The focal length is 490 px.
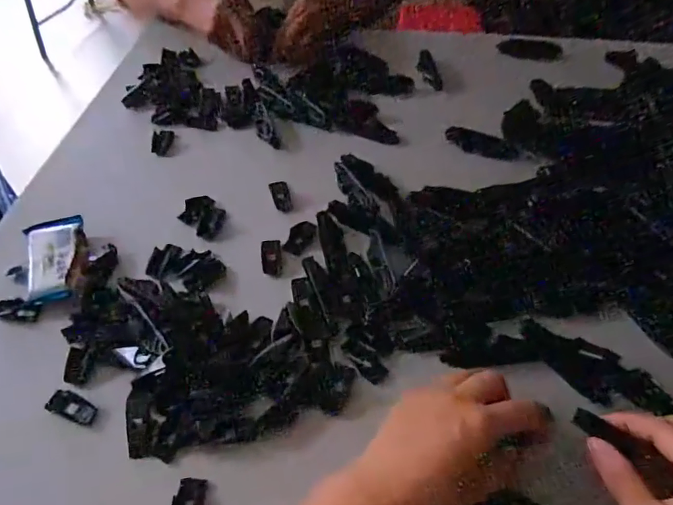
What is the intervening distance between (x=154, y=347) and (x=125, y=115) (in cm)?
33.6

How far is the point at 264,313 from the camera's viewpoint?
1.377ft

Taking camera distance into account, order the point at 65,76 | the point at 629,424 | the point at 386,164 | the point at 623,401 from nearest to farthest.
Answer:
the point at 629,424
the point at 623,401
the point at 386,164
the point at 65,76

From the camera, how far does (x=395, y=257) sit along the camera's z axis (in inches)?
18.06

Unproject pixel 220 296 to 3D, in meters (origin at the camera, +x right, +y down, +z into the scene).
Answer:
(-0.104, 0.040, 0.430)

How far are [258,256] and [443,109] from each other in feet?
1.007

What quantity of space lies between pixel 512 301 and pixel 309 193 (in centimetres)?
22.4

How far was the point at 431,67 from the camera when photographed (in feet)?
2.176

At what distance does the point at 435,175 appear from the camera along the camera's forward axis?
543mm

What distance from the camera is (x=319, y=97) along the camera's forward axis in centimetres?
62.0

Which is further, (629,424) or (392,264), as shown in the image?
(392,264)

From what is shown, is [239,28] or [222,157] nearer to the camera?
[222,157]

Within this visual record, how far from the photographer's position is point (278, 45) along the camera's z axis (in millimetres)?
656

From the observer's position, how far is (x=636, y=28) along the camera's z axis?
23.69 inches

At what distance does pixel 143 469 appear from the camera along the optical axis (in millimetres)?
428

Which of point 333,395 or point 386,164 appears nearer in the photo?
point 333,395

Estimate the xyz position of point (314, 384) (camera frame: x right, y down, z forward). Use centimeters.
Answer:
(-1.9, 10.5, 38.9)

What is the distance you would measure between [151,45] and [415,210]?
1.516ft

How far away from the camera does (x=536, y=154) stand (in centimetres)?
54.9

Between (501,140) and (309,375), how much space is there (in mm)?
355

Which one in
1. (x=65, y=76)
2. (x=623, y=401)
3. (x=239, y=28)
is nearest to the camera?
(x=623, y=401)

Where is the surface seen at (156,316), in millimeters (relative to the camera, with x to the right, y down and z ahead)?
(-154, 55, 405)

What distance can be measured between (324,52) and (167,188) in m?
0.294
